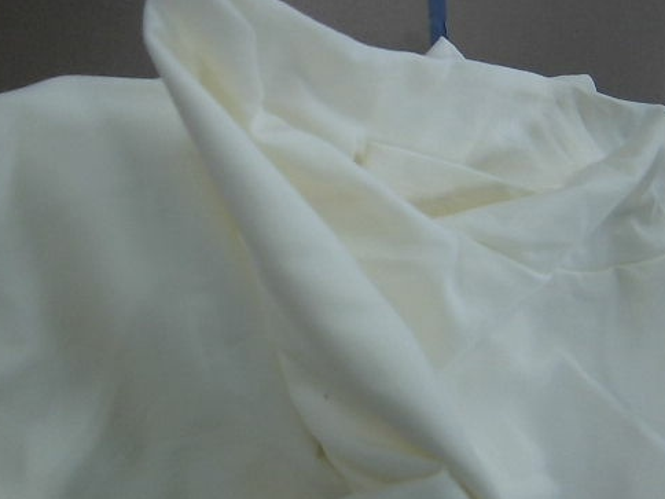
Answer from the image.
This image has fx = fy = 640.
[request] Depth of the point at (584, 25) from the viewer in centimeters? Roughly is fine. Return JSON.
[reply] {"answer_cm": 34}
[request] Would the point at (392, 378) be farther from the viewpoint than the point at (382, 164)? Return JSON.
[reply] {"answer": false}
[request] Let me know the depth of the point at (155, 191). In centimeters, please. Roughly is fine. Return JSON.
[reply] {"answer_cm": 19}
